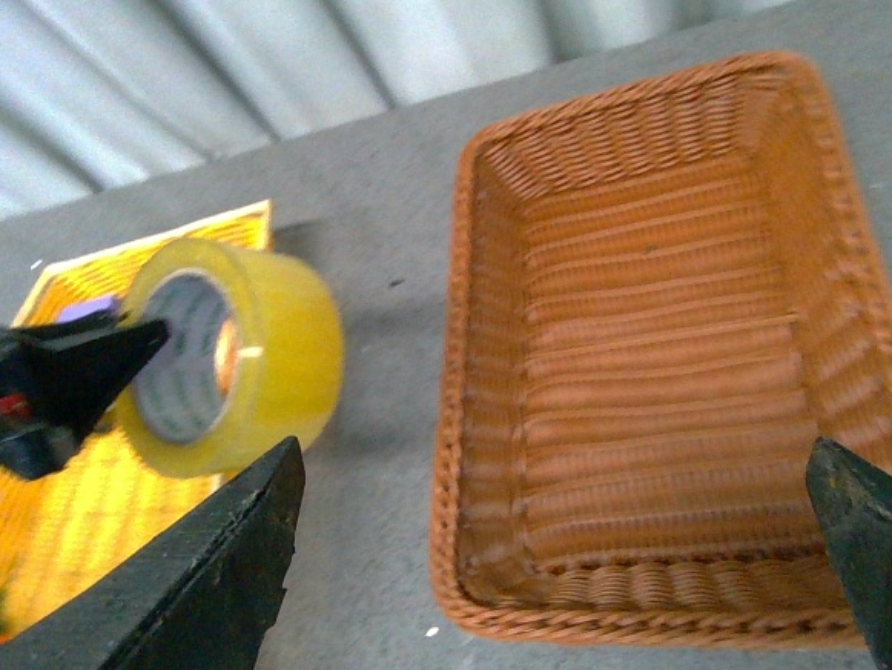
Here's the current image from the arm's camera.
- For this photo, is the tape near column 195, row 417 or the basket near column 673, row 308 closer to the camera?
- the tape
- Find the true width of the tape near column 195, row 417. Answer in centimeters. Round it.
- 9 centimeters
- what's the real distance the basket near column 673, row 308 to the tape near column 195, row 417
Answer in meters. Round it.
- 0.28 meters
